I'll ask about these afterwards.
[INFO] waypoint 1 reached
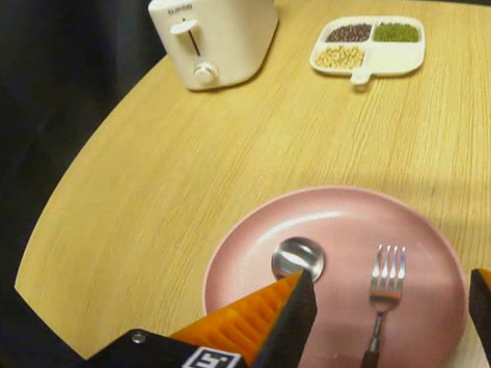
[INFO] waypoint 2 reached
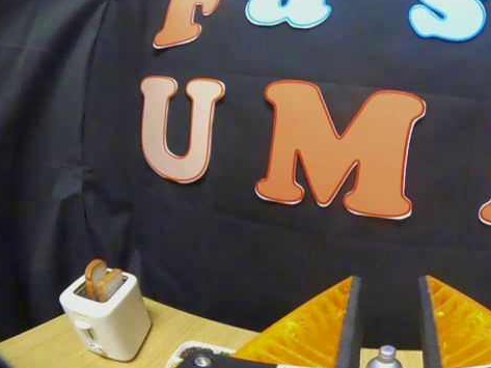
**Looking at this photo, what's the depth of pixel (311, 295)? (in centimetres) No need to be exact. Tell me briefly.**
Roughly 82 cm from the viewpoint.

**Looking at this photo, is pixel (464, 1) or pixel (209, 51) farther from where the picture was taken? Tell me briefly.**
Pixel (209, 51) is farther.

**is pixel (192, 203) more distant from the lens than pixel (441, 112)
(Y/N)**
Y.

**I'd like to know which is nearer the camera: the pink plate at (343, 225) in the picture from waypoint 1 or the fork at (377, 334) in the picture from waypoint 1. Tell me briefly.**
The fork sits closer.

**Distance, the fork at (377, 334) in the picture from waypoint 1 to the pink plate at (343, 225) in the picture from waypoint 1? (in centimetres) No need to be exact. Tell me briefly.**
I'd say 11 cm.

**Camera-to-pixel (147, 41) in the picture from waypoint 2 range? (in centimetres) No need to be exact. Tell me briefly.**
Its depth is about 94 cm.

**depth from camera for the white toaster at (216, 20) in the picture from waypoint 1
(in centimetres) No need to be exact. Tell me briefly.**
Somewhere near 39 cm.

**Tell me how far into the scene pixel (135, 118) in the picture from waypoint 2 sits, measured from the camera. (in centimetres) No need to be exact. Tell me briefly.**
Roughly 99 cm from the viewpoint.

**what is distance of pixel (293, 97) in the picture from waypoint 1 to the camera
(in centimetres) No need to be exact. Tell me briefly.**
The camera is 44 cm from pixel (293, 97) in the picture from waypoint 1.

